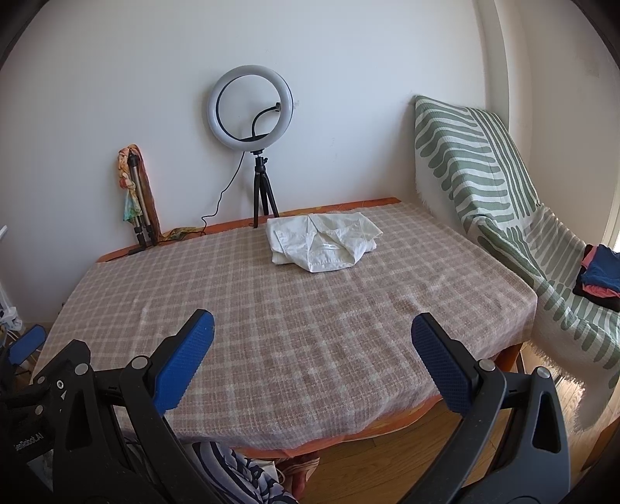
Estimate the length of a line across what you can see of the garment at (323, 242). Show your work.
Real span ~ 23.1 cm
Endpoints: (270, 245), (375, 241)
Span in pixels = sqrt((375 - 270)**2 + (245 - 241)**2) = 105 px
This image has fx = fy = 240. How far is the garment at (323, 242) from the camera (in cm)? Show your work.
Distance from the camera = focal length * real span / span in pixels = 240 * 23.1 / 105 = 52.8 cm
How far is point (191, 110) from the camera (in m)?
0.56
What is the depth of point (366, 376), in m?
0.28
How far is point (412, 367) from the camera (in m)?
0.28
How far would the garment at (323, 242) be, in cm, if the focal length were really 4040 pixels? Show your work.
Distance from the camera = focal length * real span / span in pixels = 4040 * 23.1 / 105 = 888.8 cm
